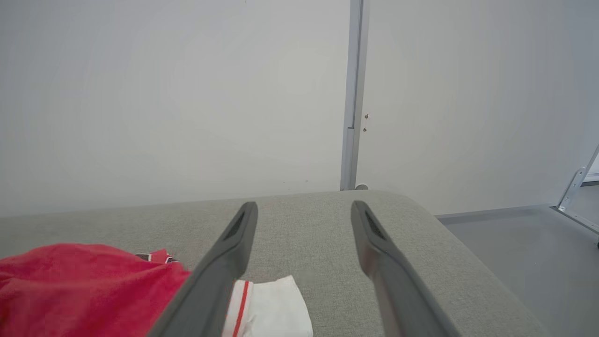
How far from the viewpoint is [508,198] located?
0.92m

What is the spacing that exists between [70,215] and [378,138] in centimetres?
78.4

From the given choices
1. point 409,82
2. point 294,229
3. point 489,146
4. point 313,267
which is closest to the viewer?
point 313,267

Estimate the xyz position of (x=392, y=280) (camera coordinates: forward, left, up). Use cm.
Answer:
(7.0, -2.9, -3.4)

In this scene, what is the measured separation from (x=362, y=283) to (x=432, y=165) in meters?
0.65

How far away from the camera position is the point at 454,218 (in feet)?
3.03

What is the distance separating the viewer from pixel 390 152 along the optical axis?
751 millimetres

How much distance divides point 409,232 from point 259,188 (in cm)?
41.0

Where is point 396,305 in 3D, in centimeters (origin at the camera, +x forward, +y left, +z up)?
(6.4, -2.7, -3.8)

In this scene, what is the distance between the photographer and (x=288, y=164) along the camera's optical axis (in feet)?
2.14

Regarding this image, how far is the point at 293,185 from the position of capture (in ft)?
2.23

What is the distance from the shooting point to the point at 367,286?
0.29 metres

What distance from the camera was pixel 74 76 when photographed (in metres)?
0.49

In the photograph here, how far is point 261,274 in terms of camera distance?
11.76 inches

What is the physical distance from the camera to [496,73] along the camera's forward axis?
0.70m

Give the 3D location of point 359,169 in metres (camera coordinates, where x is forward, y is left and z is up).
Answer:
(0.758, -0.199, -0.005)

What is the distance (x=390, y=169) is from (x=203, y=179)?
58.5 cm

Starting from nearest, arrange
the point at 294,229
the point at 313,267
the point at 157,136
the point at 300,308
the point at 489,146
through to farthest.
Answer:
the point at 300,308
the point at 313,267
the point at 294,229
the point at 157,136
the point at 489,146

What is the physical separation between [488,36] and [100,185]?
1146mm

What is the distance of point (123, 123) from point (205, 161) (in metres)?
0.20

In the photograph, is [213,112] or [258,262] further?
[213,112]

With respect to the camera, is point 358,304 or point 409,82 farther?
point 409,82

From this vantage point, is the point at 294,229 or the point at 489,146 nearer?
the point at 294,229
